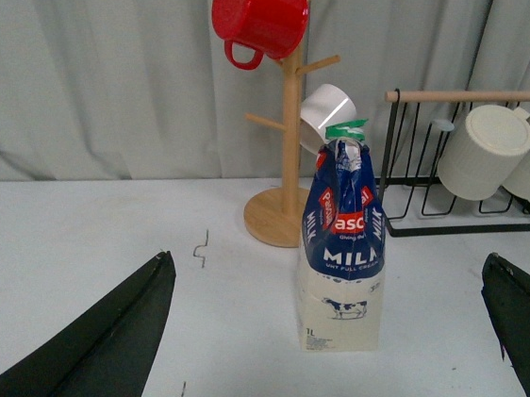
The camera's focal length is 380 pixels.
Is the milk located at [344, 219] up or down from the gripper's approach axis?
Down

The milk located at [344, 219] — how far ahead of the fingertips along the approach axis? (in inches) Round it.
5 inches

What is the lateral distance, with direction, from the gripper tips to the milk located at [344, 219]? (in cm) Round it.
Right: 3 centimetres

